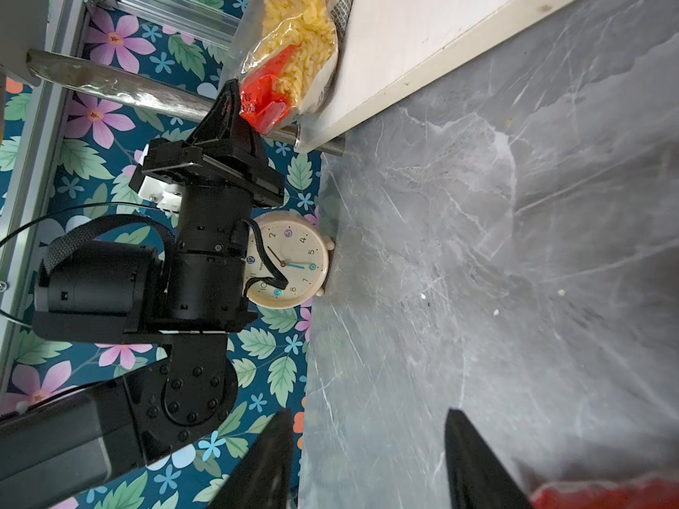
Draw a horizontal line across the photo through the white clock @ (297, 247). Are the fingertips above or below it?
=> below
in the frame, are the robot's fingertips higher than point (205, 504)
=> yes
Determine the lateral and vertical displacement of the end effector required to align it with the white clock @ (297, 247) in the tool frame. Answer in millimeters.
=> left 87 millimeters, down 102 millimeters
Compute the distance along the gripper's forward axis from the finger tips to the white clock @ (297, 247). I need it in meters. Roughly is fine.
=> about 0.31 meters
